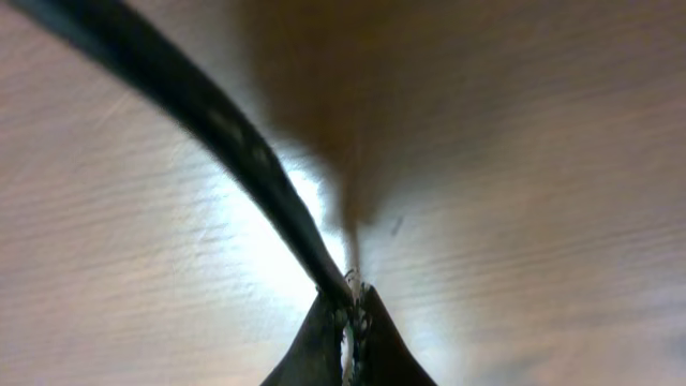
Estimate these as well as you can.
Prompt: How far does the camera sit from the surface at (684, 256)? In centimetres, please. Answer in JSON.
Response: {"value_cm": 12.3}

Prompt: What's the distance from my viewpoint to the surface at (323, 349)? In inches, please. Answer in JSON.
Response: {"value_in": 2.5}

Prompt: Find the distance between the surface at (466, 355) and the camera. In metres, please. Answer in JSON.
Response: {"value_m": 0.150}

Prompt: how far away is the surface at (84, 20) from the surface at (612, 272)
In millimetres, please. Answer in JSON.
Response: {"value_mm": 179}

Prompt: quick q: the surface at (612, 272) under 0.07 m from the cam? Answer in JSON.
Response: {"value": false}

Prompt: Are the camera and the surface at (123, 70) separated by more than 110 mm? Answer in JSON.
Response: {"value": false}

